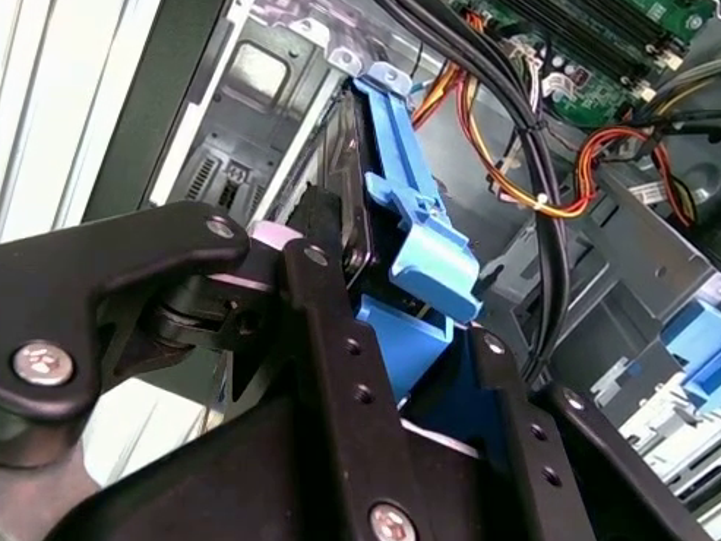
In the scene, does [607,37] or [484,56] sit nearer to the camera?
[484,56]

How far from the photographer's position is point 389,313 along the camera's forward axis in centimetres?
12.1

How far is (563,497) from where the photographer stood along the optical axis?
83 mm

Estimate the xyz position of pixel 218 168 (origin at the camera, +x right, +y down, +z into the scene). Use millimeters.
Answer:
(-90, -64, 364)

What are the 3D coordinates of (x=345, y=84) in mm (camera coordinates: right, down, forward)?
(-6, -70, 220)

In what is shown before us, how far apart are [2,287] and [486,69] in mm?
268

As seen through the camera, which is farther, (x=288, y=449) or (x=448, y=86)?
(x=448, y=86)

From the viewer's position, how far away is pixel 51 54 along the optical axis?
36.2cm

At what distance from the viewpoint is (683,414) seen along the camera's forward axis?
301 millimetres

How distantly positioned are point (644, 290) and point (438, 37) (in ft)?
0.527

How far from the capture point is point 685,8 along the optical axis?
0.343 m

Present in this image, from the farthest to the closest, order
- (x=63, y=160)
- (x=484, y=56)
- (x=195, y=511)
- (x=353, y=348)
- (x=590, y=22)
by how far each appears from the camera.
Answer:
1. (x=63, y=160)
2. (x=590, y=22)
3. (x=484, y=56)
4. (x=353, y=348)
5. (x=195, y=511)

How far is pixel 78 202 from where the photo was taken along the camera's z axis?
1.349ft

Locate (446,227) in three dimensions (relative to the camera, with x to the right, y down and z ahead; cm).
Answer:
(1.9, -1.0, 13.4)

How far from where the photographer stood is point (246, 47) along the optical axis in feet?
1.174

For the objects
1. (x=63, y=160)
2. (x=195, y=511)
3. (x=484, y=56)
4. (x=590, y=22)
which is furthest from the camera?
(x=63, y=160)

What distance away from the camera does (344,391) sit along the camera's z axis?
0.080 meters

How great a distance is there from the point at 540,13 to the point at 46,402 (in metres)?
0.346

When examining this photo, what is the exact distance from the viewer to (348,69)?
8.46 inches

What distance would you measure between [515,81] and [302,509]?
28.2 cm

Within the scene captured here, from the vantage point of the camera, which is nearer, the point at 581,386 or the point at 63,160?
the point at 581,386

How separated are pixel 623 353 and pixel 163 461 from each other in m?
0.267

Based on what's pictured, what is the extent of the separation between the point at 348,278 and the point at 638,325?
21.2 centimetres
